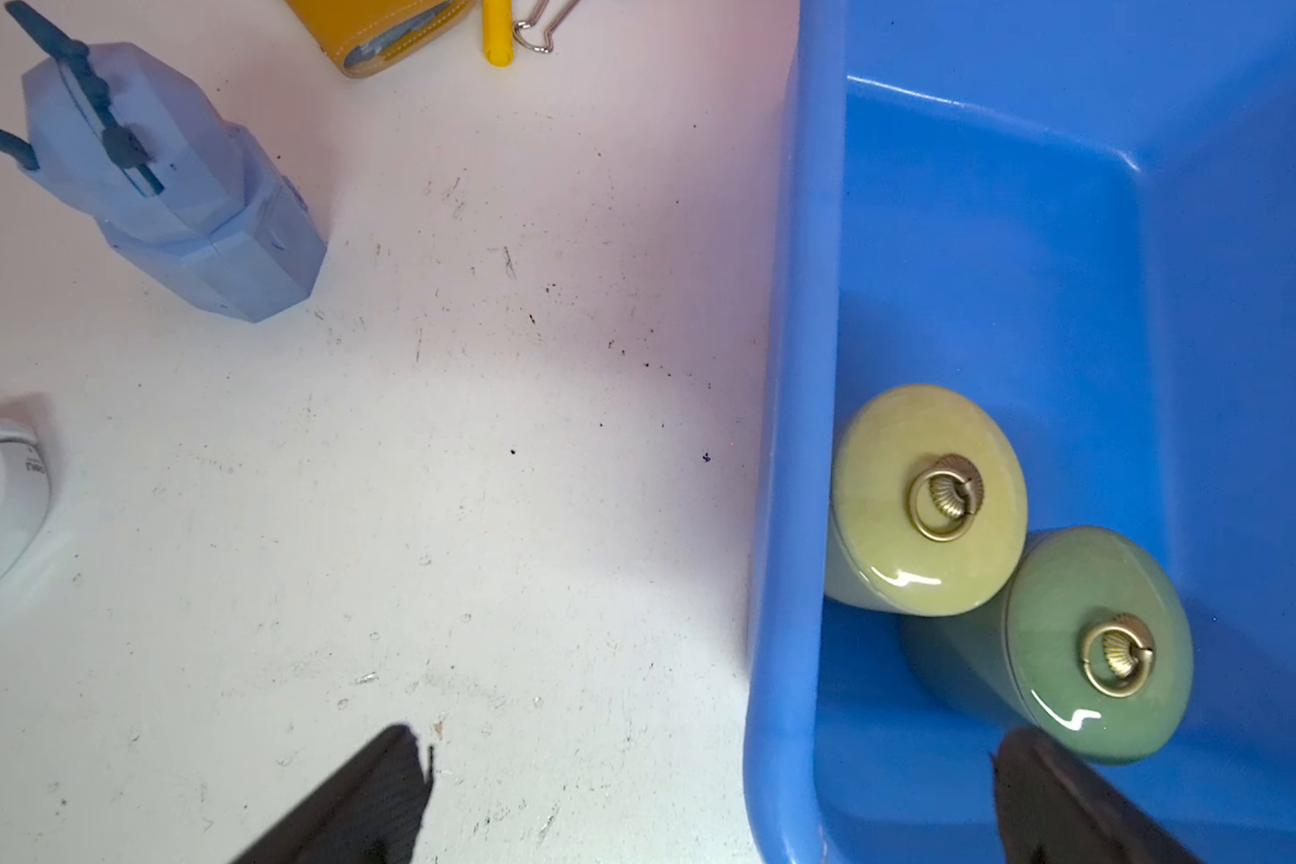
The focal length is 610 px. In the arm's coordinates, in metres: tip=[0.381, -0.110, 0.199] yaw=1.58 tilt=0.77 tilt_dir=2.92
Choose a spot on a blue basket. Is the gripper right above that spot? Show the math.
Blue basket: at (1122, 216)
Where the gripper would land: (615, 659)
Gap right in the picture ≈ 0.308 m
Gap up in the picture ≈ 0.244 m
Picture right, in the arm's axes = (cos(yaw), sin(yaw)) = (cos(1.58), sin(1.58)) = (-0.009, 1.000)
Picture up, in the arm's axes = (-sin(yaw), cos(yaw)) = (-1.000, -0.009)
Move = gap right × picture right + gap up × picture up = 0.308 × (-0.009, 1.000) + 0.244 × (-1.000, -0.009) = (-0.247, 0.306) m
New position = tip + move = (0.381, -0.110) + (-0.247, 0.306) = (0.134, 0.196) m
Length of the move = √((-0.247)² + 0.306²) = 0.393 m
Lined up (within 0.02 m)? 0.393 ≥ 0.02, so no
